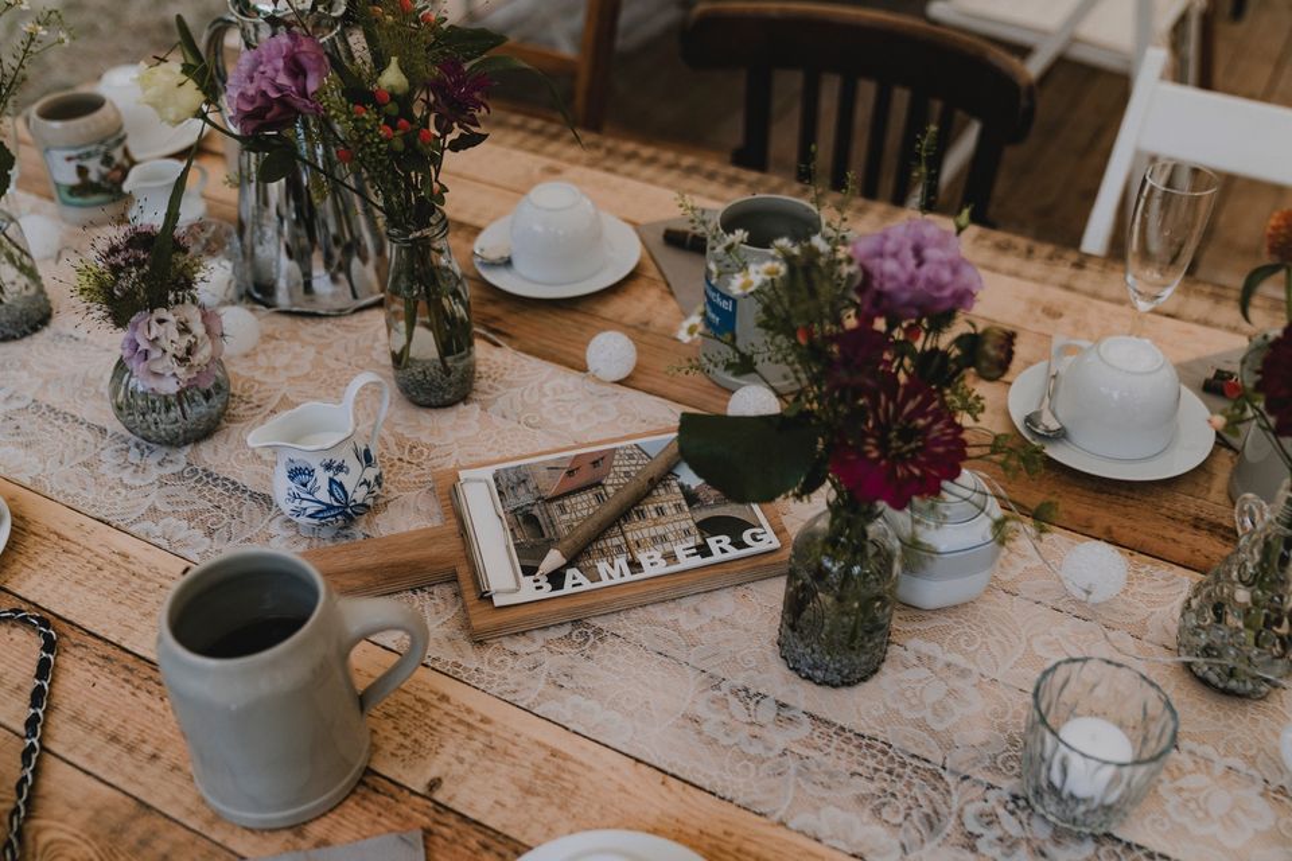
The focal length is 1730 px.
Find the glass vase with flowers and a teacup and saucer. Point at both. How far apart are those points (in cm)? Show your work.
Glass vase with flowers: pixel (853, 419), depth ≈ 87.0 cm
Teacup and saucer: pixel (1117, 410), depth ≈ 115.0 cm
Difference in the image plane ≈ 20.9 cm
Depth difference = 115.0 - 87.0 = 28.0 cm
Straight-line distance = √(difference in the image plane² + depth difference²) = √(20.9² + 28.0²) = 34.9 cm
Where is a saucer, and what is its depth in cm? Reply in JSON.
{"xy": [1109, 467], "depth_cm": 116.4}
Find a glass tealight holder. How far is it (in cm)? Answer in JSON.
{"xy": [1094, 743], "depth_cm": 94.8}
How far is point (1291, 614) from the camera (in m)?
1.00
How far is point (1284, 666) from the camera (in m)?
1.01
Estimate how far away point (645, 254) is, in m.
1.41
